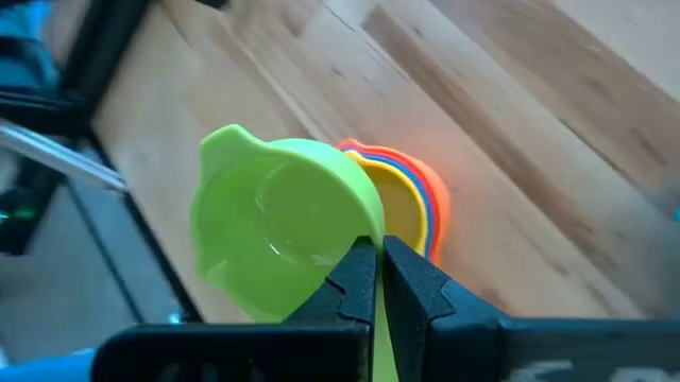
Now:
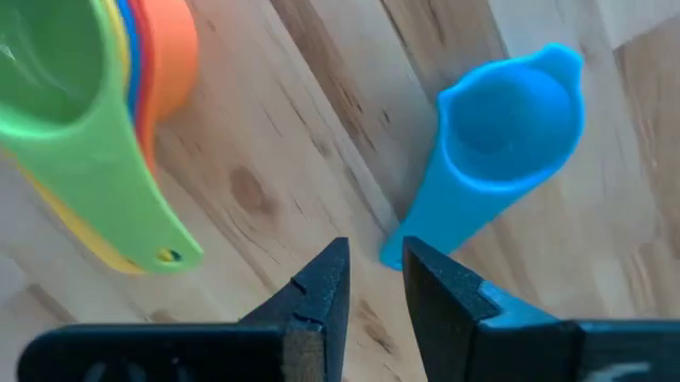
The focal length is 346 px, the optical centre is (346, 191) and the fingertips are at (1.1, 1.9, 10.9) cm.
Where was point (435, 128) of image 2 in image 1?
out of view
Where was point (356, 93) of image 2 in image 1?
[584, 220]
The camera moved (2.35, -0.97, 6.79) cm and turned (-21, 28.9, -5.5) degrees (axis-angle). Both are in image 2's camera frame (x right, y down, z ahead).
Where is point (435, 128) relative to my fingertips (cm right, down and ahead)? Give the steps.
Match in image 1: out of view, so can't triangulate
Depth by eye ≈ 18.2 cm
Right of the camera = (x - centre x) * depth / focal length = (435 - 346) * 18.2 / 346 = 4.7 cm
Down from the camera = (y - centre y) * depth / focal length = (128 - 191) * 18.2 / 346 = -3.3 cm
Offset = (right, down, depth) - fingertips = (4.7, -3.3, 18.2) - (1.1, 1.9, 10.9) = (3.6, -5.2, 7.3) cm
Would the fingertips close on that exact spot? no
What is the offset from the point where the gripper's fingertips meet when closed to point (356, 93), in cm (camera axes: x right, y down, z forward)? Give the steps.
Match in image 1: (584, 220)
Lens distortion: small, but the point shifts too little to triangulate reliably
Depth by eye ≈ 17.5 cm
Right of the camera = (x - centre x) * depth / focal length = (356 - 346) * 17.5 / 346 = 0.5 cm
Down from the camera = (y - centre y) * depth / focal length = (93 - 191) * 17.5 / 346 = -5.0 cm
Offset = (right, down, depth) - fingertips = (0.5, -5.0, 17.5) - (1.1, 1.9, 10.9) = (-0.6, -6.9, 6.6) cm
Would the fingertips close on that exact spot? no
